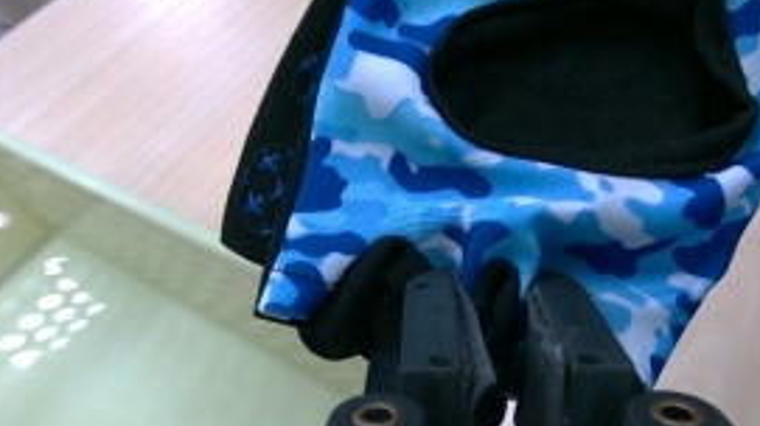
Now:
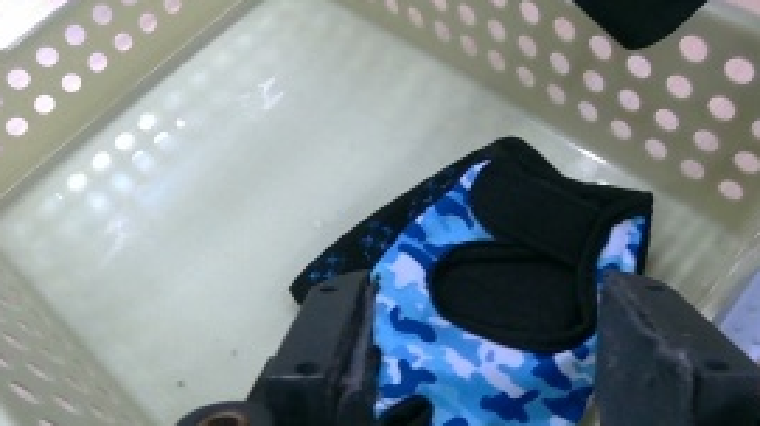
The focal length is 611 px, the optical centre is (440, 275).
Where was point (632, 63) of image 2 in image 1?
hidden
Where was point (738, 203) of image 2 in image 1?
out of view
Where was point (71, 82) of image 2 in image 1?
out of view
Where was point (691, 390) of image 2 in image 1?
on the gripper
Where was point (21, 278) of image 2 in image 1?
out of view
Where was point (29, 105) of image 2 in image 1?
out of view
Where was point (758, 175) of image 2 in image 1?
hidden
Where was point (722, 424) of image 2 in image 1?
on the gripper
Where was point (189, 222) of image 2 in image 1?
out of view
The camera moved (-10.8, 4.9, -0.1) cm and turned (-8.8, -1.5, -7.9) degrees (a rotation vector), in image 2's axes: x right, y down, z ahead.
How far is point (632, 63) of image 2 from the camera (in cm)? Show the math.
In image 1: hidden, so can't triangulate
Estimated depth ≈ 20.8 cm
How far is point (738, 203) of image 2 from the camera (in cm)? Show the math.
In image 1: out of view, so can't triangulate
Estimated depth ≈ 21.3 cm
